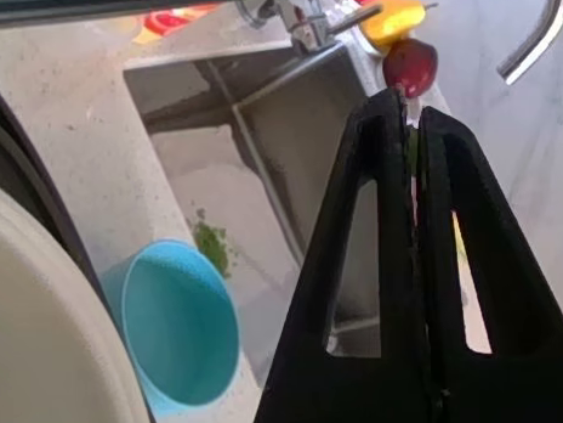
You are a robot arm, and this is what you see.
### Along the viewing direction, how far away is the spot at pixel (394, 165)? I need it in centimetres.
11.0 centimeters.

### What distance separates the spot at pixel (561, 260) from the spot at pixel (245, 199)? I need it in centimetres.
47.1 centimeters.

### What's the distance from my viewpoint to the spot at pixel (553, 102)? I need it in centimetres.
108.5 centimeters.

